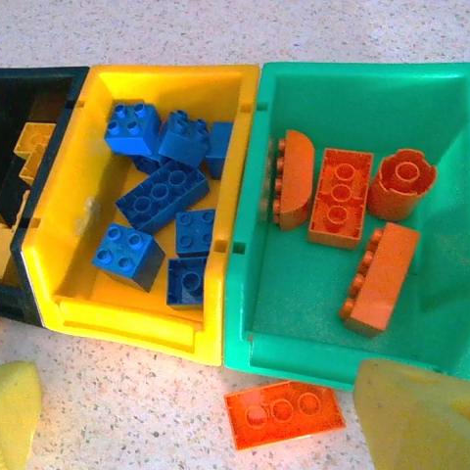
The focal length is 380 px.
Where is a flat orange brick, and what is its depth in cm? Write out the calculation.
Location: (283, 413)
Edge pixels: (230, 422), (336, 399)
Size in the image = √((336 - 230)² + (422 - 399)²) = 108 px
Physical size ≈ 6.4 cm
Distance from the camera = focal length × physical size / size in the image = 380 × 6.4 / 108 = 22.5 cm
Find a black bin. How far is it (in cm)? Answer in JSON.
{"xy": [14, 76], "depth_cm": 28.6}
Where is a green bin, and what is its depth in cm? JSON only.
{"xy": [366, 73], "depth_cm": 21.7}
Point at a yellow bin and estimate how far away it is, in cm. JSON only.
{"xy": [170, 73], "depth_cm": 25.0}
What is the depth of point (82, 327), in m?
0.243
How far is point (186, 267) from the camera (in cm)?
25.7
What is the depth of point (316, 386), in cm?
22.5
